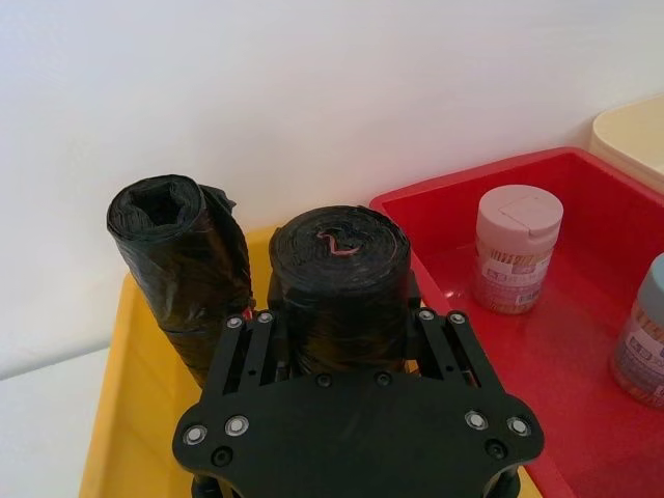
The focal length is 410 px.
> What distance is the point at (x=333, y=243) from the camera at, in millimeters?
144
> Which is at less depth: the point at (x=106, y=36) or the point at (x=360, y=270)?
point at (x=360, y=270)
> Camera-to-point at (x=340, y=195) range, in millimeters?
324
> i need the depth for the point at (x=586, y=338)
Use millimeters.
283
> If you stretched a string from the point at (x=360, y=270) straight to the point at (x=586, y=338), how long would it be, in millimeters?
233
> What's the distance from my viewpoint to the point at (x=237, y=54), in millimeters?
241
